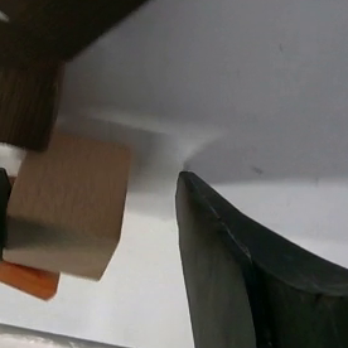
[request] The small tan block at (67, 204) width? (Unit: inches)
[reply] 1.1 inches.
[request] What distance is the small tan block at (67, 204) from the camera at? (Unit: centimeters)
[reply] 12.7 centimeters.
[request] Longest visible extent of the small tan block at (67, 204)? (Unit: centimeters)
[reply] 4.1 centimeters.
